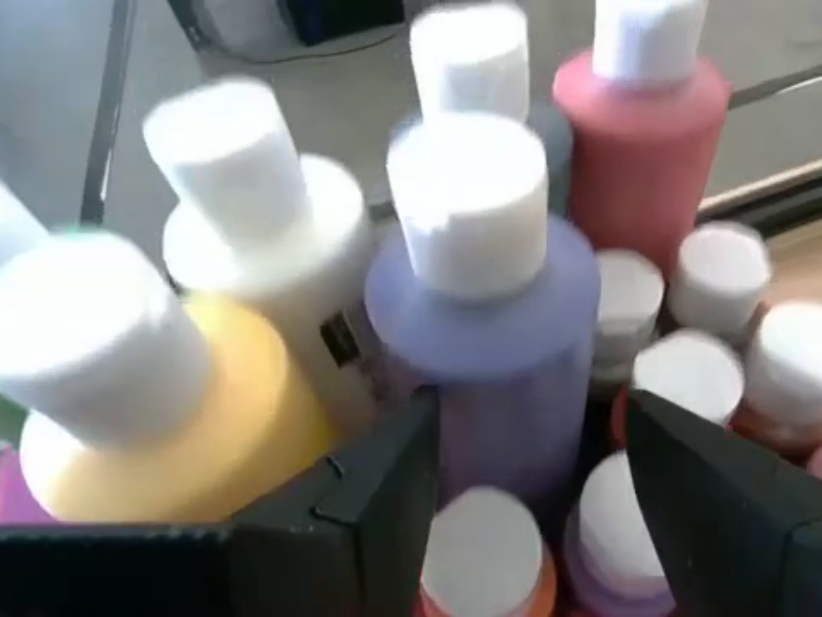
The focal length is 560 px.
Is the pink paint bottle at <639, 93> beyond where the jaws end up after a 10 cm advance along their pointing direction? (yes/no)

no

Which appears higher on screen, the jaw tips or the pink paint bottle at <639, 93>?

the pink paint bottle at <639, 93>

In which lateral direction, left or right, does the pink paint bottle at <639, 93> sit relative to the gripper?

right

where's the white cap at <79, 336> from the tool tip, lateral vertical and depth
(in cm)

6.8 left; 2.5 up; 2.4 back

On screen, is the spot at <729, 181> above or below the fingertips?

above

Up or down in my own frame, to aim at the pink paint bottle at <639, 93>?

up

